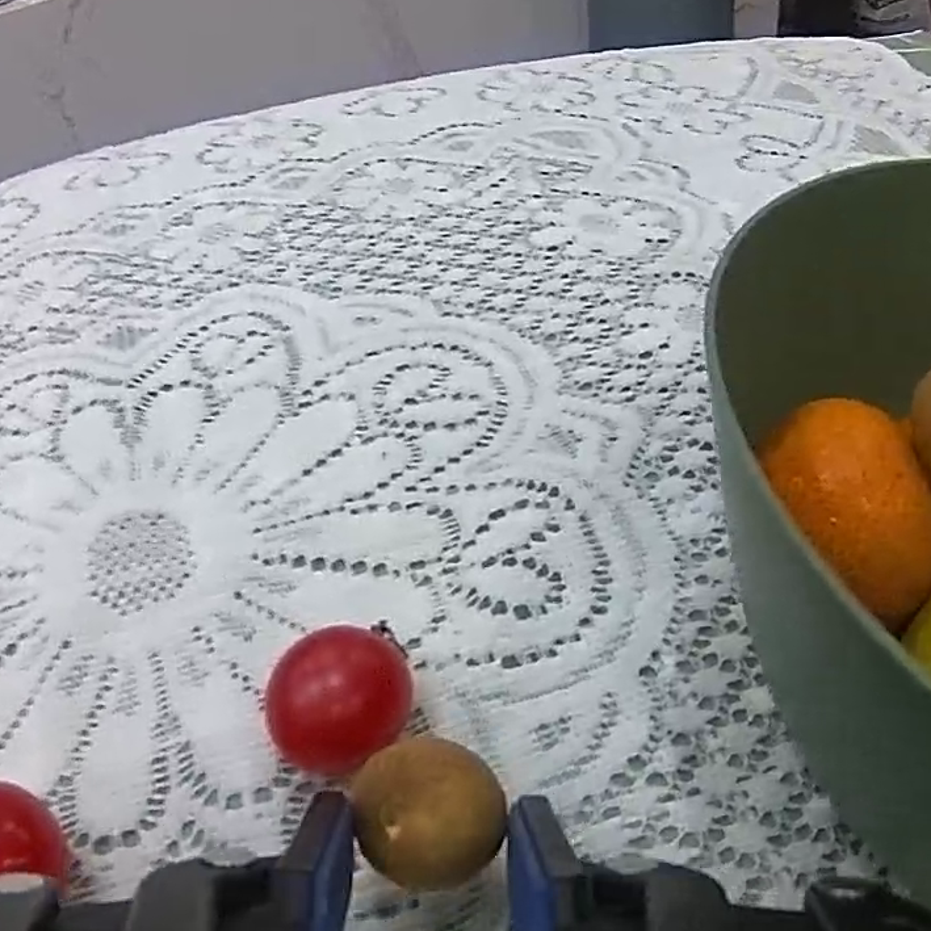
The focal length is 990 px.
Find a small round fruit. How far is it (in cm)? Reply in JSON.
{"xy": [430, 806], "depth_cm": 14.2}
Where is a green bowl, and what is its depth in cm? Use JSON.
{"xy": [881, 273], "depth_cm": 20.3}
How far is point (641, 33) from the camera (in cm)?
138.1
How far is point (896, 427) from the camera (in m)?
0.17
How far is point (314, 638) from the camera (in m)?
0.20
